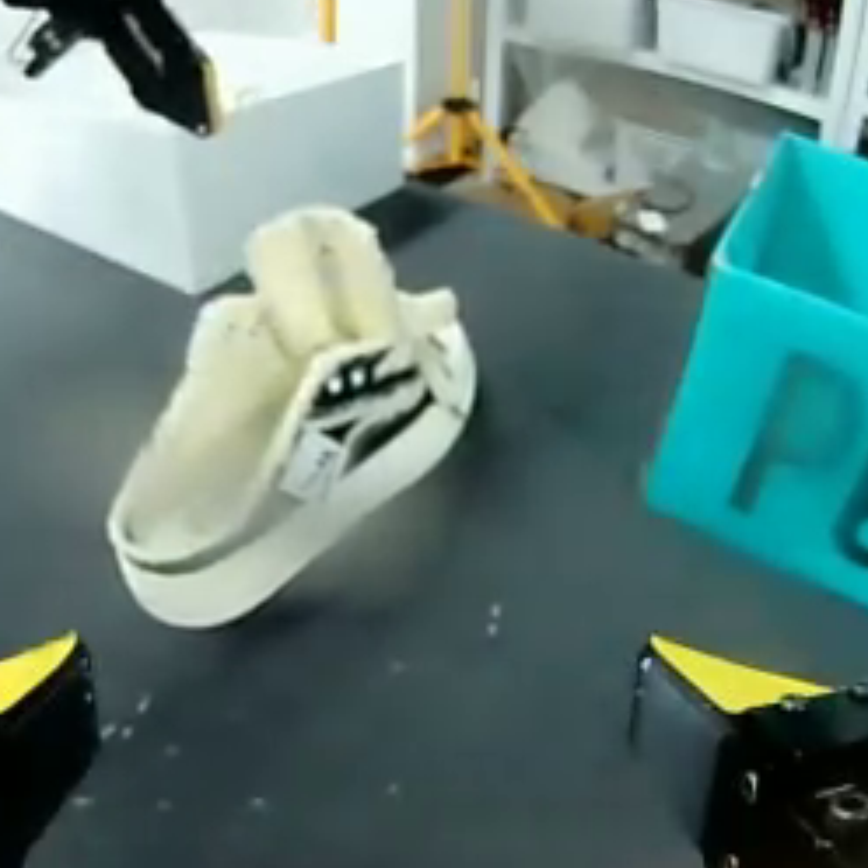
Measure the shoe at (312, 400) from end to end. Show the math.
Real size ~ 20.5 cm
Edges: (166, 620), (395, 276)
Apparent size = sqrt((395 - 166)**2 + (620 - 276)**2) = 413 px
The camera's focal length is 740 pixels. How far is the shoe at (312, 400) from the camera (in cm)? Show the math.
Depth = focal length * real size / apparent size = 740 * 20.5 / 413 = 36.7 cm
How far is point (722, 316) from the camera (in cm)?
31.7
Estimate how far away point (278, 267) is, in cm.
38.3
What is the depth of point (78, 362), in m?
0.513
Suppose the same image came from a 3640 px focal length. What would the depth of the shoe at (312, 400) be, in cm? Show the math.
Depth = focal length * real size / apparent size = 3640 * 20.5 / 413 = 180.7 cm
